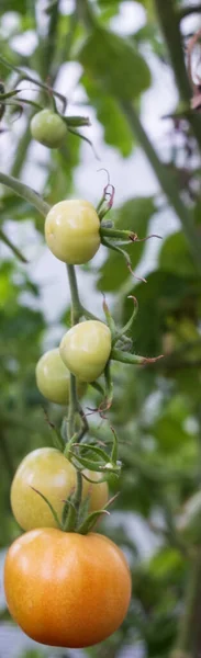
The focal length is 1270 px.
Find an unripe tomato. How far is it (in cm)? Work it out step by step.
Pixel: (66, 587)
Edge pixels: (6, 562), (126, 611)
Apparent size = √((126 − 6)² + (611 − 562)²) = 130 px
Actual size ≈ 6.4 cm
Depth = focal length × actual size / apparent size = 1270 × 6.4 / 130 = 62.5 cm
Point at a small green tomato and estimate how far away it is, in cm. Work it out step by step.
Pixel: (52, 487)
Edge pixels: (11, 495), (101, 477)
Apparent size = √((101 − 11)² + (495 − 477)²) = 92 px
Actual size ≈ 4.7 cm
Depth = focal length × actual size / apparent size = 1270 × 4.7 / 92 = 64.9 cm
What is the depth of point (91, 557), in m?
0.63
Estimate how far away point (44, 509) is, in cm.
65.1
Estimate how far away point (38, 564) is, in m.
0.62
